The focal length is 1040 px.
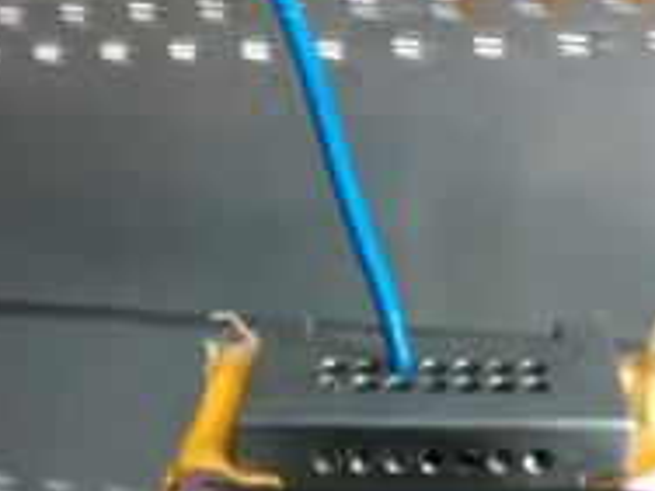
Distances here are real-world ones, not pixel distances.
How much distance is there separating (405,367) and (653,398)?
3.2cm

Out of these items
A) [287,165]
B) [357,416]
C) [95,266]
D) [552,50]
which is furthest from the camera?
[95,266]

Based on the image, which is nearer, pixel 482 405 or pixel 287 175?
pixel 482 405

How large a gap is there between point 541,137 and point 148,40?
4.16 inches

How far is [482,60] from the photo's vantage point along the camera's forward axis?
0.248 m

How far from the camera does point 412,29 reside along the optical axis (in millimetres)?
253

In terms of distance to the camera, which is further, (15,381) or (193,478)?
(15,381)

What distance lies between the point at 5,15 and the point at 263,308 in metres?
0.104

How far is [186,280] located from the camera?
28.8cm

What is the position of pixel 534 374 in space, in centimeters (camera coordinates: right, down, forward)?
(2.5, 1.5, 12.2)

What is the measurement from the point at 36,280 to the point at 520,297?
139 mm

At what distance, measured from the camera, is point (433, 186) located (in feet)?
0.845

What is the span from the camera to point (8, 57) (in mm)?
296

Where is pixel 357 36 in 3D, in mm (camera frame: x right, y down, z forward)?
(7, -51, 259)

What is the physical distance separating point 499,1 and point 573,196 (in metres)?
0.048

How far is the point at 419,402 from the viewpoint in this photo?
0.383ft

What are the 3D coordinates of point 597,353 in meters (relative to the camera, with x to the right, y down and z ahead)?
(0.033, 0.013, 0.124)

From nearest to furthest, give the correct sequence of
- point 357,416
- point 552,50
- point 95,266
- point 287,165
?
point 357,416, point 552,50, point 287,165, point 95,266

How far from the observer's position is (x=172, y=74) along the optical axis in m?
0.279

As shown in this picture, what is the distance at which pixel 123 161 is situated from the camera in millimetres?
289

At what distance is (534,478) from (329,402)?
0.082 ft

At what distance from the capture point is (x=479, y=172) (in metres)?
0.253

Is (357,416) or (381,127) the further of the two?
(381,127)
